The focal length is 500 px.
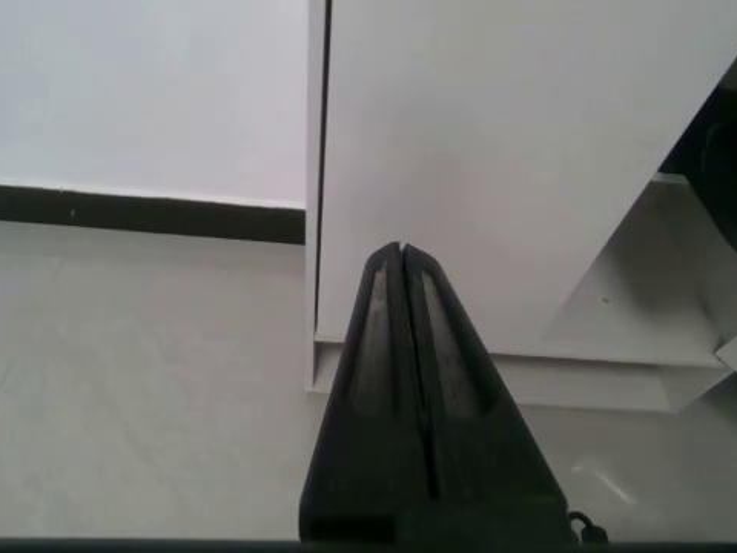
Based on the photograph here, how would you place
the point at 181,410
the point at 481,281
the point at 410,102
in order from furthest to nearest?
1. the point at 181,410
2. the point at 481,281
3. the point at 410,102

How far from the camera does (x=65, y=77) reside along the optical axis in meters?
0.495

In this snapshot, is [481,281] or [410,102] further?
[481,281]

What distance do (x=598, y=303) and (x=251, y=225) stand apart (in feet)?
1.349

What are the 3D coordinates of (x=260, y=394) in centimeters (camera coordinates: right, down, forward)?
(-11.8, 12.7, 53.5)

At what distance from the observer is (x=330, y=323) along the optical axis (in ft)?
1.398

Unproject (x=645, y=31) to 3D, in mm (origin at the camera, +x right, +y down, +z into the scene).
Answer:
(134, -118, 242)

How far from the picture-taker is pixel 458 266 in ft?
1.216

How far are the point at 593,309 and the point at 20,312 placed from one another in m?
0.625

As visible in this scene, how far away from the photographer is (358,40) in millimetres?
243

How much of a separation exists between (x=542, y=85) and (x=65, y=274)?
1.882 feet

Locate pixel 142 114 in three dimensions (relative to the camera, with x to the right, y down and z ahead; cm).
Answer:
(-24.2, -17.2, 52.6)

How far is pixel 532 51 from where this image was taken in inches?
9.80

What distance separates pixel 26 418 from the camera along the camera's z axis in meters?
0.489

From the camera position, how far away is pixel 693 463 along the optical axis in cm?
55.3

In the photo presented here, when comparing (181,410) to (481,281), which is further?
(181,410)

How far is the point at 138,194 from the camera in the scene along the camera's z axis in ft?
1.967

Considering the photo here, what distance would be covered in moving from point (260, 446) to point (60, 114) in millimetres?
411

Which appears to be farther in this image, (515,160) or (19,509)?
(19,509)

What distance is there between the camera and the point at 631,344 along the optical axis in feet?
1.593

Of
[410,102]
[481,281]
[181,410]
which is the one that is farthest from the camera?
[181,410]

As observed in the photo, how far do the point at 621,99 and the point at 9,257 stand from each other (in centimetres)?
66.7

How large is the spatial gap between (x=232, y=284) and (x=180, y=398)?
0.153m
